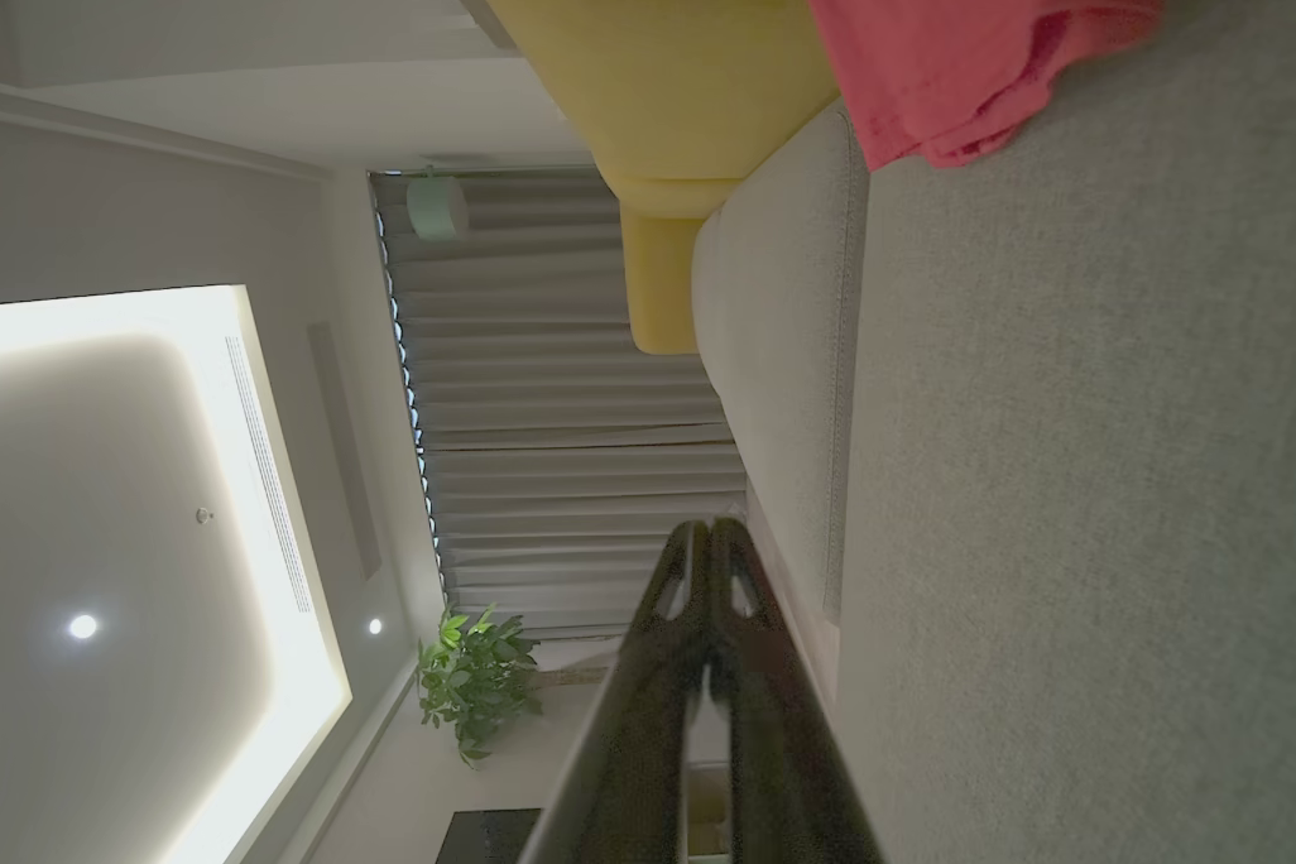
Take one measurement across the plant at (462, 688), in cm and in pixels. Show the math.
Physical span ≈ 70.4 cm
Opposite edges: (422, 721), (526, 639)
Span in pixels = √((526 − 422)² + (721 − 639)²) = 132 px
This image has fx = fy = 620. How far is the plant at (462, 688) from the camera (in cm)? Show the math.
Distance = focal length × physical span / span in pixels = 620 × 70.4 / 132 = 330.7 cm
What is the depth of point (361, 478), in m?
3.73
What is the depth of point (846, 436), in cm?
60.4
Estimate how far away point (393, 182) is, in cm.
331.4
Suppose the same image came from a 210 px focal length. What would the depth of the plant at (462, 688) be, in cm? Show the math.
Distance = focal length × physical span / span in pixels = 210 × 70.4 / 132 = 112.0 cm
